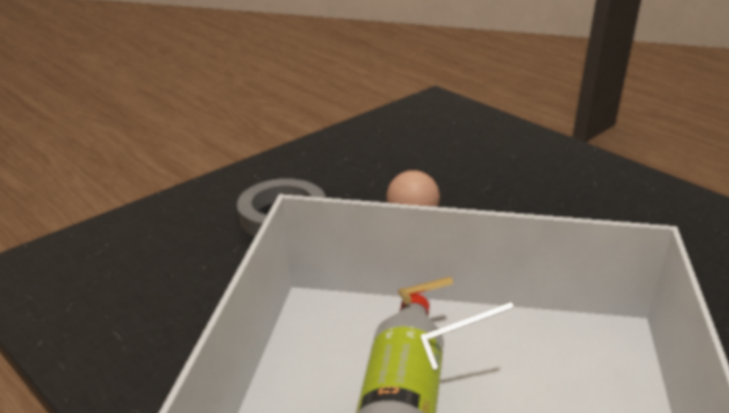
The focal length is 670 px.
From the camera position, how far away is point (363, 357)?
2.168 feet

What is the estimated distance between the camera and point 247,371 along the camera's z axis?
0.626m

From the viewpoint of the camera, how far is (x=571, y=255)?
0.671 m

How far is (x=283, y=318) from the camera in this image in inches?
28.11

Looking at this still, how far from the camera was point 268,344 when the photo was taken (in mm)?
681

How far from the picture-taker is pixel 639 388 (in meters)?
0.612

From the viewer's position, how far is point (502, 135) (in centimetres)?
108.5

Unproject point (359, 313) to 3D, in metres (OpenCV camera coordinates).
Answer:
(-0.005, 0.115, 0.717)

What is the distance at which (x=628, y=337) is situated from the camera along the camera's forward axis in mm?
672

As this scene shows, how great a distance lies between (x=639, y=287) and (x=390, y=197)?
31.9cm

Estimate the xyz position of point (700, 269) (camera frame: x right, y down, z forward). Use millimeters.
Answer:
(404, 76, 770)

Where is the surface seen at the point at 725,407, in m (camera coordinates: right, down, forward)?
(0.266, 0.148, 0.465)

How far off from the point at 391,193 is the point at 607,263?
287 millimetres

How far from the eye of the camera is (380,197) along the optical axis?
3.030 ft
